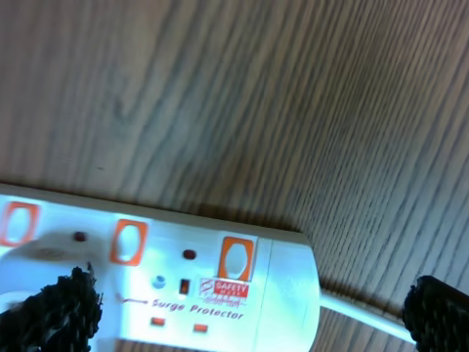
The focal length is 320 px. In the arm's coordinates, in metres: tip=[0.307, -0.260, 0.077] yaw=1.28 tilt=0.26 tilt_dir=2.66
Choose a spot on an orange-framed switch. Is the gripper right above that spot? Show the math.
Orange-framed switch: pixel (15, 205)
Where the gripper would land: (254, 210)
Error right in the image ≈ -0.118 m
Error up in the image ≈ 0.008 m
Image right, in the arm's axes = (cos(yaw), sin(yaw)) = (cos(1.28), sin(1.28)) = (0.287, 0.958)
Image up, in the arm's axes = (-sin(yaw), cos(yaw)) = (-0.958, 0.287)
Move = error right * image right + error up * image up = -0.118 * (0.287, 0.958) + 0.008 * (-0.958, 0.287) = (-0.042, -0.111) m
Goal = tip + move = (0.307, -0.260) + (-0.042, -0.111) = (0.265, -0.371) m
Distance to move = sqrt((-0.042)^2 + (-0.111)^2) = 0.119 m
Lined up (within 0.02 m)? 0.119 >= 0.02, so no
